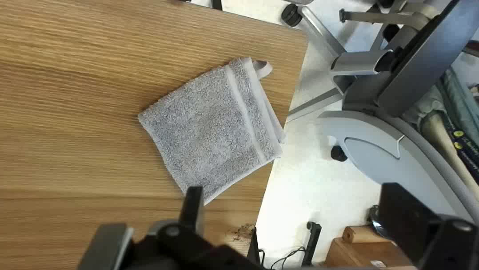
Operator: Am I right that the towel is wider than 30 cm?
Robot: no
Operator: Which of these two is further from the camera: the chair, the towel?
Robot: the chair
